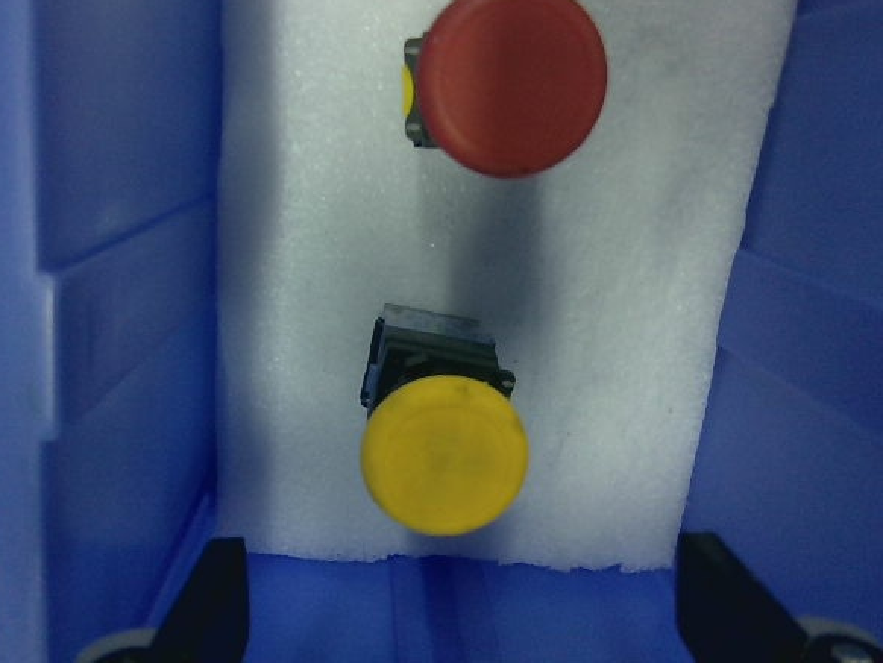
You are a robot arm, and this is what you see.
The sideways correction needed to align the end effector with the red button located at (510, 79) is 0.01 m right.
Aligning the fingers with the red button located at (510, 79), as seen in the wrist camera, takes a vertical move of 0.10 m up.
